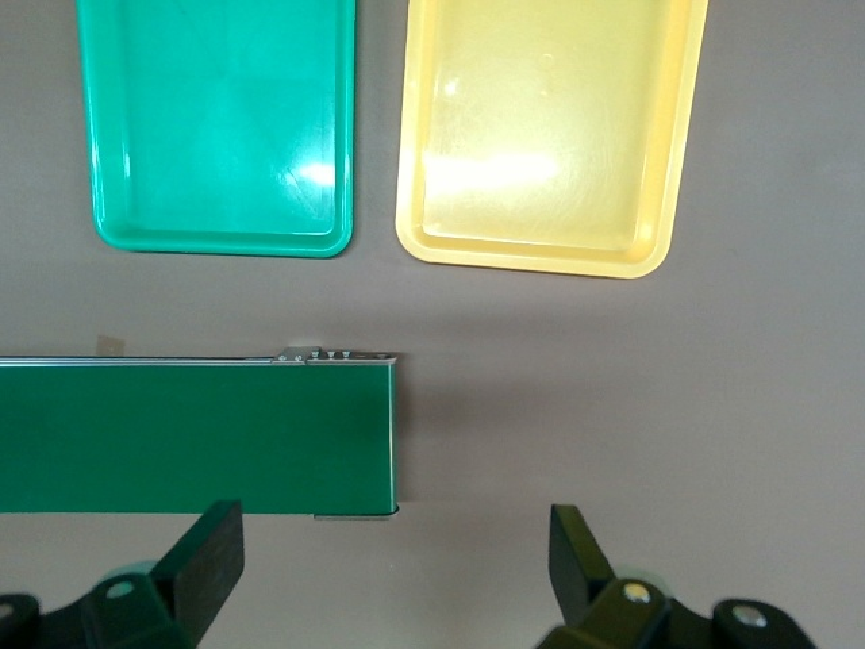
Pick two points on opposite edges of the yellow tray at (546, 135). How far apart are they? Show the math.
True span ≈ 26.8 cm
Edges: (402, 121), (685, 141)
Apparent span = √((685 - 402)² + (141 - 121)²) = 284 px
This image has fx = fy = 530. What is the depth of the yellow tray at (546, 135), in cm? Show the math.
Depth = focal length · true span / apparent span = 530 · 26.8 / 284 = 50.0 cm
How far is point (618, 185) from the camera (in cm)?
51.9
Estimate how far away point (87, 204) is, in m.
0.53
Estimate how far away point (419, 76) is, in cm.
48.8
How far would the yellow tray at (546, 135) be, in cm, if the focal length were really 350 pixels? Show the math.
Depth = focal length · true span / apparent span = 350 · 26.8 / 284 = 33.0 cm
